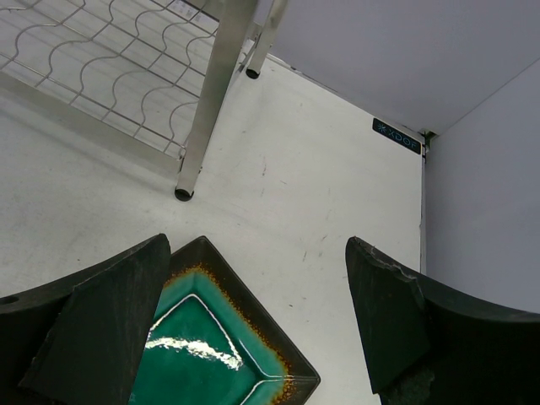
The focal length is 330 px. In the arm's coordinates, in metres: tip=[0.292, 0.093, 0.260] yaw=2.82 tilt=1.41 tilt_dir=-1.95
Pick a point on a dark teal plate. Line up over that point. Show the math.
Dark teal plate: at (216, 350)
Going straight down, the gripper lands at: (186, 327)
Gap right in the picture ≈ 0.033 m
Gap up in the picture ≈ -0.021 m
Picture right, in the arm's axes = (cos(yaw), sin(yaw)) = (cos(2.82), sin(2.82)) = (-0.949, 0.316)
Picture up, in the arm's axes = (-sin(yaw), cos(yaw)) = (-0.316, -0.949)
Move = gap right × picture right + gap up × picture up = 0.033 × (-0.949, 0.316) + (-0.021) × (-0.316, -0.949) = (-0.025, 0.030) m
New position = tip + move = (0.292, 0.093) + (-0.025, 0.030) = (0.267, 0.123) m
Distance to move = √((-0.025)² + 0.030²) = 0.039 m
Already lined up (within 0.02 m)? 0.039 ≥ 0.02, so no
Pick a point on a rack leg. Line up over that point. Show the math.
Rack leg: at (267, 37)
Going straight down, the gripper lands at: (186, 327)
Gap right in the picture ≈ 0.052 m
Gap up in the picture ≈ 0.400 m
Picture right, in the arm's axes = (cos(yaw), sin(yaw)) = (cos(2.82), sin(2.82)) = (-0.949, 0.316)
Picture up, in the arm's axes = (-sin(yaw), cos(yaw)) = (-0.316, -0.949)
Move = gap right × picture right + gap up × picture up = 0.052 × (-0.949, 0.316) + 0.400 × (-0.316, -0.949) = (-0.176, -0.363) m
New position = tip + move = (0.292, 0.093) + (-0.176, -0.363) = (0.116, -0.270) m
Distance to move = √((-0.176)² + (-0.363)²) = 0.403 m
Already lined up (within 0.02 m)? 0.403 ≥ 0.02, so no
